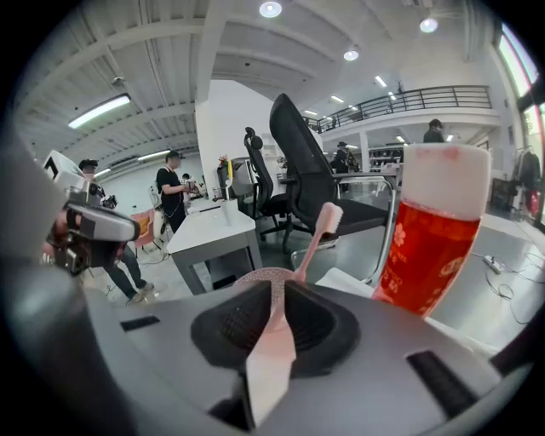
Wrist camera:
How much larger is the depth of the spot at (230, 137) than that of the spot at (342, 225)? 1.88 metres
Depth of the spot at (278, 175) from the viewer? 3.21 metres
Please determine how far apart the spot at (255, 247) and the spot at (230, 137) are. 2.70 metres
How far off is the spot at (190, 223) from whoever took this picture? 0.77 metres
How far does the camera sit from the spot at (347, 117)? 4.56 metres
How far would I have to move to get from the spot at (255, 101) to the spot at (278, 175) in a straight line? 2.15 metres
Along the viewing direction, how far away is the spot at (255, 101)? 2.71 metres
